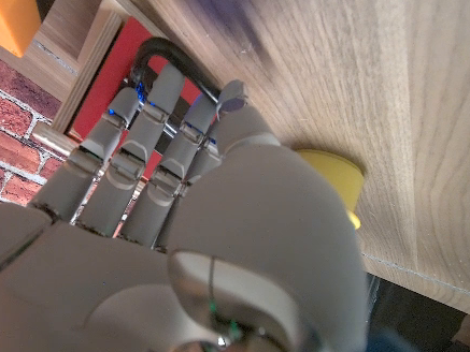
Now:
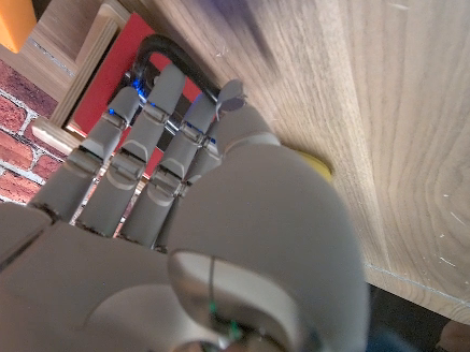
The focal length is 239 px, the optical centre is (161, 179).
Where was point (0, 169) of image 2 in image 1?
[7, 173]
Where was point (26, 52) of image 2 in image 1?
[30, 54]
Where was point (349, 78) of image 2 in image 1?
[402, 74]
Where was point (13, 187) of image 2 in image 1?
[21, 191]
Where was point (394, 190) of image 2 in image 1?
[437, 193]
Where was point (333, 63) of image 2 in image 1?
[385, 57]
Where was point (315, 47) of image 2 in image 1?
[365, 40]
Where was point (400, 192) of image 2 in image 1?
[445, 196]
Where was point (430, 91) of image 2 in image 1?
out of view
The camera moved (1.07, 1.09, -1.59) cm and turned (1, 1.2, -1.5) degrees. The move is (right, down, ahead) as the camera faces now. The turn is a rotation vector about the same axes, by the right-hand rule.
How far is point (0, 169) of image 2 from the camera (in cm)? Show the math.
Match in image 1: (7, 173)
Lens distortion: small
With the camera's turn undone = (7, 173) rotated by (-1, -1.2, 1.5) degrees = (0, 173)
Shift in y = 173 - 169 = 4 px, too small to triangulate
Depth by eye: about 57.7 cm
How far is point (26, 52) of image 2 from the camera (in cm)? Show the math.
Match in image 1: (30, 54)
Lens distortion: small, but non-square pixels can throw off triangulation
Depth by eye: about 39.7 cm
